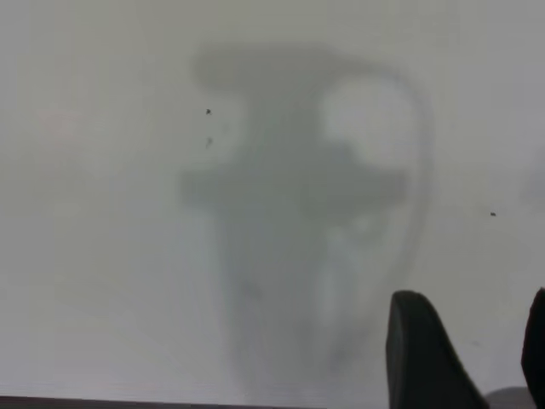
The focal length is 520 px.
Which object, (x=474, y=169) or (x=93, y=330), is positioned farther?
(x=93, y=330)

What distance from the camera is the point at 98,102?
1.223 ft

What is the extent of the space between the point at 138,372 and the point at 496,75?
0.343m

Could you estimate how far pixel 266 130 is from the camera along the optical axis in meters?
0.370

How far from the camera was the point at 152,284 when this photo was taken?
0.400 meters

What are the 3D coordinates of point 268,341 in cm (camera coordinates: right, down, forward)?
(-0.8, 10.1, 40.4)

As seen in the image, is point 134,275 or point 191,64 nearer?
point 191,64

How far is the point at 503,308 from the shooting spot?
0.388 metres

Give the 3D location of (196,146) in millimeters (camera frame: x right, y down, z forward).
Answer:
(-59, -46, 376)

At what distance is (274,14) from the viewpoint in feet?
1.156

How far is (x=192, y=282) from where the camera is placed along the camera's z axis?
0.398 metres

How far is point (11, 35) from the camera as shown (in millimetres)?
366

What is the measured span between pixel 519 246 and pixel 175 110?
264 mm

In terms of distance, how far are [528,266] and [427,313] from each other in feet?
1.010

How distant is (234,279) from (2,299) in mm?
182

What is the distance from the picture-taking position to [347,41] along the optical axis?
353mm

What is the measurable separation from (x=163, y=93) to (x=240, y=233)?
0.115 metres

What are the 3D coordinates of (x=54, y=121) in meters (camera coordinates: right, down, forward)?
(-0.161, -0.064, 0.378)

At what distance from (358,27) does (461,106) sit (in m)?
0.088

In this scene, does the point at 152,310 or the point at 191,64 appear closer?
the point at 191,64

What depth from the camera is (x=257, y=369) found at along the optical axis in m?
0.409
